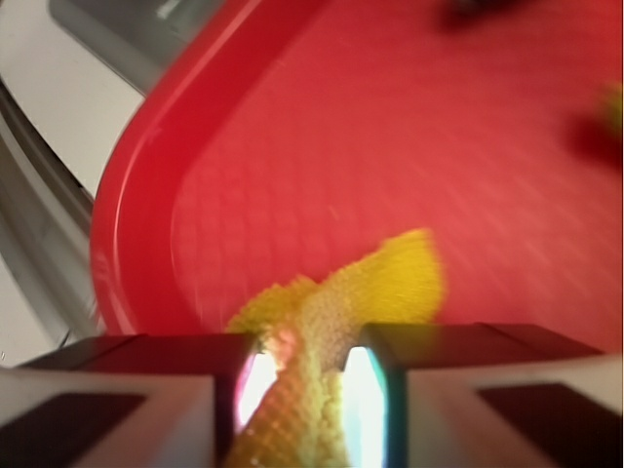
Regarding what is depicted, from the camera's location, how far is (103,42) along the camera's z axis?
0.564 ft
